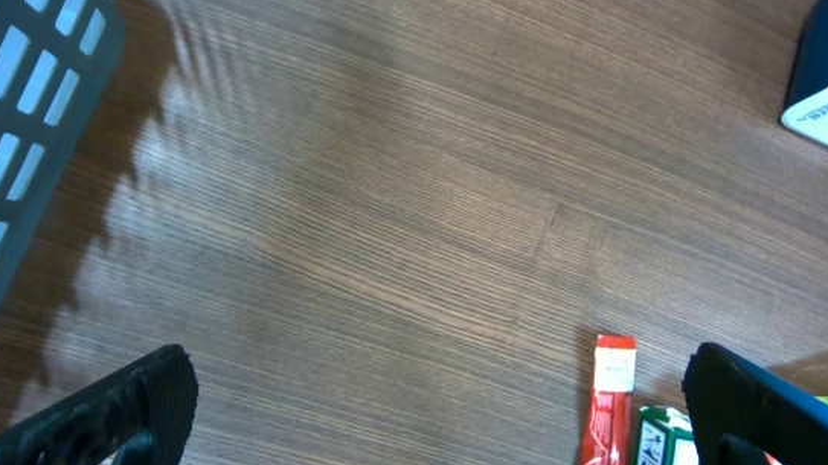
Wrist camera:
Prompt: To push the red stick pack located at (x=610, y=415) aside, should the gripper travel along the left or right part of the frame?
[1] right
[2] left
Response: [1]

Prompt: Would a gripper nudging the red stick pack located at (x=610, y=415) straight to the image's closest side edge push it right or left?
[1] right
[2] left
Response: [1]

